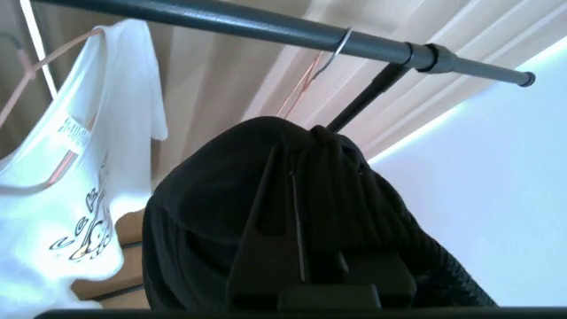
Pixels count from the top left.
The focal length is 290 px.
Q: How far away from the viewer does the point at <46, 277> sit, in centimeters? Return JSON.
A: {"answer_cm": 44.0}
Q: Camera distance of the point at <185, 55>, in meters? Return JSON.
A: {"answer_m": 0.516}
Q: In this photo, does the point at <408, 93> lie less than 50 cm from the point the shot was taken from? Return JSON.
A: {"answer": false}
